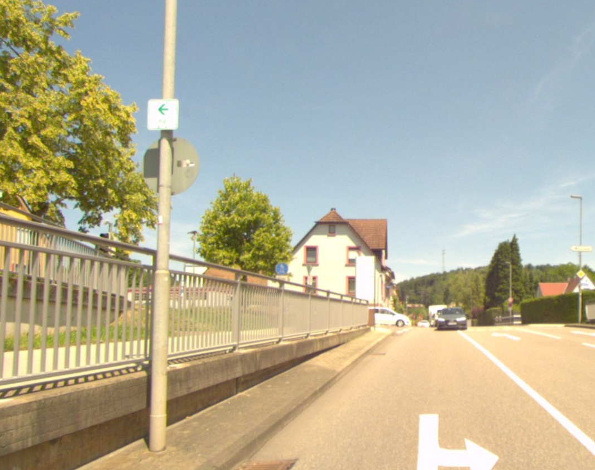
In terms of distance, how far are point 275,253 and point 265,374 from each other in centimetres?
2082

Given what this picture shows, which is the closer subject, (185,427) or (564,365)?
(185,427)

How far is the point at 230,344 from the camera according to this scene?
8177 mm

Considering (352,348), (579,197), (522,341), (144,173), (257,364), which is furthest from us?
(579,197)

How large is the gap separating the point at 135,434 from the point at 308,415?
279 cm

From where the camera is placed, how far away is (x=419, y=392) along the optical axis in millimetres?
8752

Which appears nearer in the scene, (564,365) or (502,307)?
(564,365)

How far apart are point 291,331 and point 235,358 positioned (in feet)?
10.4

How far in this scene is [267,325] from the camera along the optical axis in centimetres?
984

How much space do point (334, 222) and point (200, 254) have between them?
64.2 feet

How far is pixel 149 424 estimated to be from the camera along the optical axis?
16.5 feet

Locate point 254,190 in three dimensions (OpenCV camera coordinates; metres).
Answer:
(-2.16, -2.43, 32.00)

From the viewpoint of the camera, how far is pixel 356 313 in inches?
817

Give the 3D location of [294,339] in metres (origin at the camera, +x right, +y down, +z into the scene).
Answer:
(0.00, 2.37, 11.64)

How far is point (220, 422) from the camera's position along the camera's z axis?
267 inches

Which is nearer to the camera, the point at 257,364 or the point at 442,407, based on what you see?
the point at 442,407

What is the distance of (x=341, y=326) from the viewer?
17.2m

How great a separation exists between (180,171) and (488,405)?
5360 mm

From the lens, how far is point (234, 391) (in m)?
7.94

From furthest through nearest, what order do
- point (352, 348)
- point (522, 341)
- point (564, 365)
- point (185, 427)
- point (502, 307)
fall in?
1. point (502, 307)
2. point (522, 341)
3. point (352, 348)
4. point (564, 365)
5. point (185, 427)

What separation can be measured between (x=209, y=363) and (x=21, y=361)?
401 cm

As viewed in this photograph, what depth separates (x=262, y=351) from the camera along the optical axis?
10.3m

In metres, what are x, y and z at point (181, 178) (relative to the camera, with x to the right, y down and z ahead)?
(-1.04, -0.50, 5.51)
